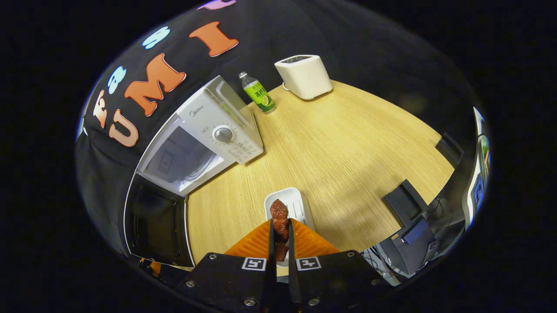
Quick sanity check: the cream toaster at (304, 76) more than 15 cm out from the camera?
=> yes
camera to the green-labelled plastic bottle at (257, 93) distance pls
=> It's roughly 44.0 cm from the lens.
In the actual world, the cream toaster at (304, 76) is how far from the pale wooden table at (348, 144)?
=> That's roughly 27.0 cm.
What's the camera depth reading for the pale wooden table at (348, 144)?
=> 28.4 cm.
